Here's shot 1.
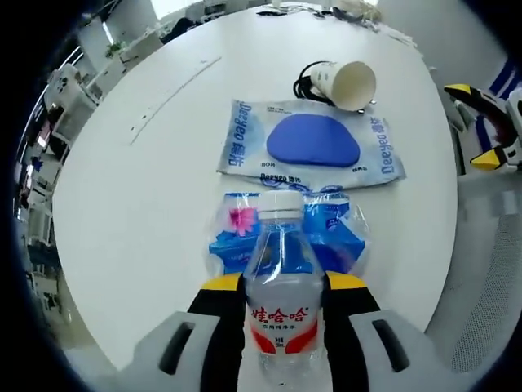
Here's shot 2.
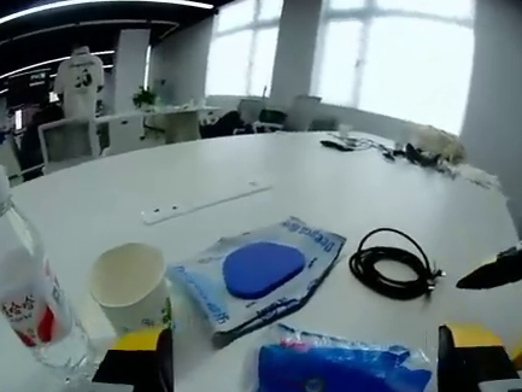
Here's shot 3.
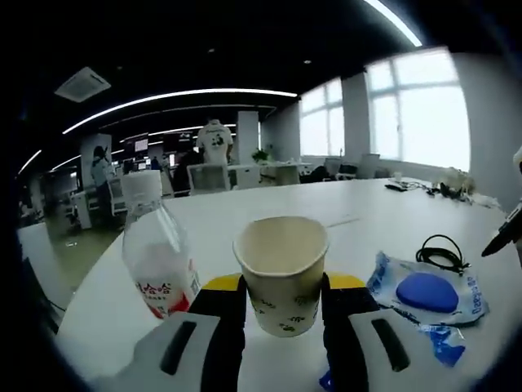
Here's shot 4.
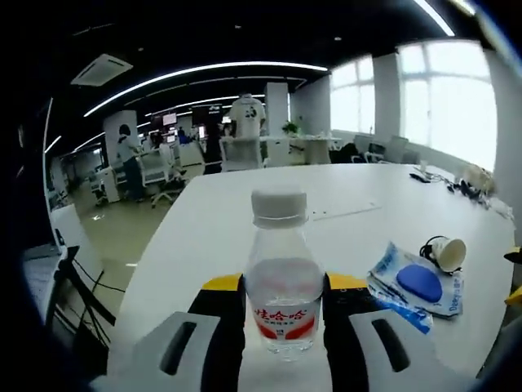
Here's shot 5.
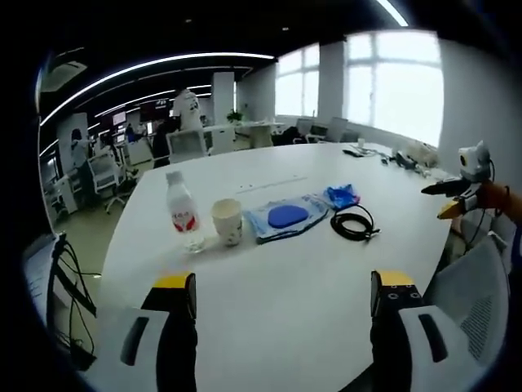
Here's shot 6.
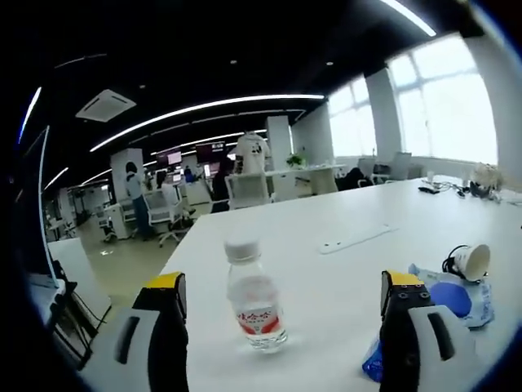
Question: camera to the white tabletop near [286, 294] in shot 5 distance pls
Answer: Maybe 10.1 inches.

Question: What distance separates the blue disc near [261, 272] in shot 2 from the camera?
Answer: Approximately 11.0 inches.

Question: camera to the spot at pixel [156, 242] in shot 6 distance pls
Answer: Close to 93.1 inches.

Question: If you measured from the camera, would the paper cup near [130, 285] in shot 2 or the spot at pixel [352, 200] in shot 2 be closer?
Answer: The paper cup near [130, 285] in shot 2 is nearer the lens.

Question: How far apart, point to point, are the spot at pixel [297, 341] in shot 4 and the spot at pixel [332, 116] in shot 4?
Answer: It's about 192.6 inches.

